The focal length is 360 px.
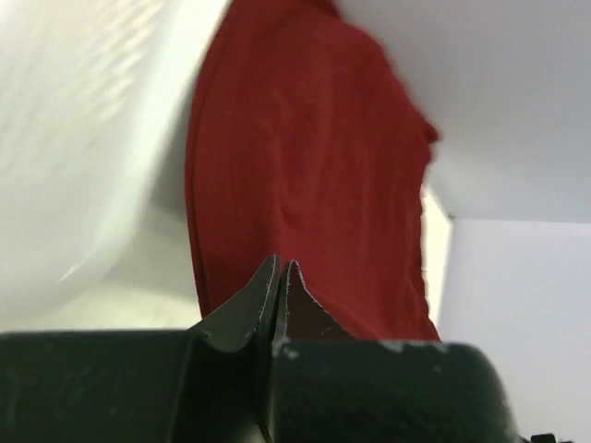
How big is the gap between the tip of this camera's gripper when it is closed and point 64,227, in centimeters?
13.4

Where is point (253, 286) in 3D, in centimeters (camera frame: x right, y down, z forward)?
(-1.2, 1.8, 10.9)

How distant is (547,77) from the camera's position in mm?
412

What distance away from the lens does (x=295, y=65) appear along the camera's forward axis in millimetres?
319

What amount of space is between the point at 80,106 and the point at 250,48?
0.490ft

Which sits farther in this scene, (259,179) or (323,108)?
(323,108)

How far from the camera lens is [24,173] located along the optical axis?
18.4cm

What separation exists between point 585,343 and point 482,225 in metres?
0.329

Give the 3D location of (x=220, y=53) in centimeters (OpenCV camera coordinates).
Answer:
(-5.6, -13.3, 27.8)

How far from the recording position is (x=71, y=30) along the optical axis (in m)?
0.197

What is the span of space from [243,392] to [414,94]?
0.524m

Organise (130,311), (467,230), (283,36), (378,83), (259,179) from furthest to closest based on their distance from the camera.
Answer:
(467,230), (378,83), (283,36), (259,179), (130,311)

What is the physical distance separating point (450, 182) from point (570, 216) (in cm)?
28.5

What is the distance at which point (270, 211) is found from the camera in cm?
27.2

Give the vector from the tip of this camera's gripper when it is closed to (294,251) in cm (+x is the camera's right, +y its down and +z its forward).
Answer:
(0.5, 0.5, 15.7)

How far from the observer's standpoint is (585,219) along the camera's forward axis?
0.771 metres

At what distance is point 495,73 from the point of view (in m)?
0.427

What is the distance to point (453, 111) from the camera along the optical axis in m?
0.517

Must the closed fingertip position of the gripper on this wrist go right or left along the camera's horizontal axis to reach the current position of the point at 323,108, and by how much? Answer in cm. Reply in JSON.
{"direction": "right", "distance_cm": 3.3}

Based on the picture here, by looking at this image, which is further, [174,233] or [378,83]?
[378,83]

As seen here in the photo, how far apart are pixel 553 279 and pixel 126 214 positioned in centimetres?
90.6

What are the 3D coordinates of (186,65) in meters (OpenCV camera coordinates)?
(-0.077, -0.114, 0.258)

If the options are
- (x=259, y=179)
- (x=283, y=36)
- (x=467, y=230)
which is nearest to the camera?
(x=259, y=179)

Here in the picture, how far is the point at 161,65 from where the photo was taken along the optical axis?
0.242 m

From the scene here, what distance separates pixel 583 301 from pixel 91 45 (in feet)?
3.134

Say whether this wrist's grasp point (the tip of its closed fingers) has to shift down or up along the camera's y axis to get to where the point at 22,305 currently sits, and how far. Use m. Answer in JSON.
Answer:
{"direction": "down", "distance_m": 0.024}
